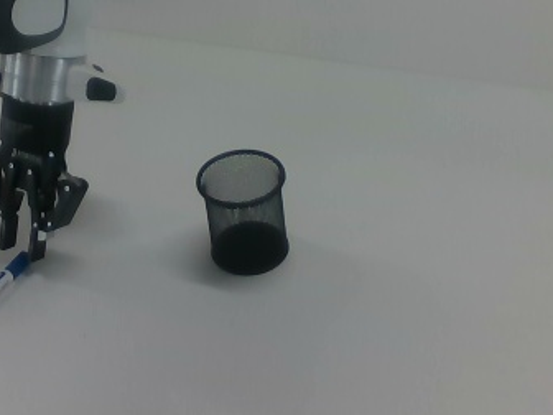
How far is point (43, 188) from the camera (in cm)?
104.4
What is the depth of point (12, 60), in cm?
100.1
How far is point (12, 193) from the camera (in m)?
1.07
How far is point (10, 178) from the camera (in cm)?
105.6
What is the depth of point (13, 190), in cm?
106.8
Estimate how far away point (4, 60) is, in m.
1.01
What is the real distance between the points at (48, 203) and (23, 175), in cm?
4.0
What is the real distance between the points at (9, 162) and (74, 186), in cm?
8.0
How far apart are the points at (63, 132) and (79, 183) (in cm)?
5.5
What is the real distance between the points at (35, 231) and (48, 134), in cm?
11.1
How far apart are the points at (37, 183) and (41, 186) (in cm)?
0.6
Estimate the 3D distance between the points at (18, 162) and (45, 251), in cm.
10.0
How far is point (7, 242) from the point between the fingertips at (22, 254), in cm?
2.1
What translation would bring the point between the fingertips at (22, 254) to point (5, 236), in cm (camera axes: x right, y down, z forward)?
-1.8, -2.0, -0.2
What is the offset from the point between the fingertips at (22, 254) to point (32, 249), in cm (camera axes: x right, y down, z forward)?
1.4, -0.9, -2.3
